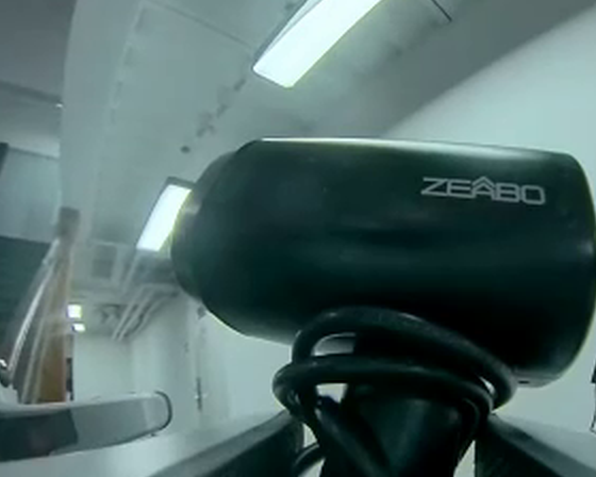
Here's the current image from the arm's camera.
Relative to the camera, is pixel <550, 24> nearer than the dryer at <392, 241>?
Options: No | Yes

No

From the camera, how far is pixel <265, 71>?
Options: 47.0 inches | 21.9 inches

47.0 inches

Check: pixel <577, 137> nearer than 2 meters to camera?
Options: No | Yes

Yes

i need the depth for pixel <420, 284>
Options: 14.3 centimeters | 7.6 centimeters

7.6 centimeters

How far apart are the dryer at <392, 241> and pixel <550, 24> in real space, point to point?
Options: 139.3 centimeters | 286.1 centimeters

139.3 centimeters

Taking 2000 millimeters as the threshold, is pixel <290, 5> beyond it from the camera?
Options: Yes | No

No

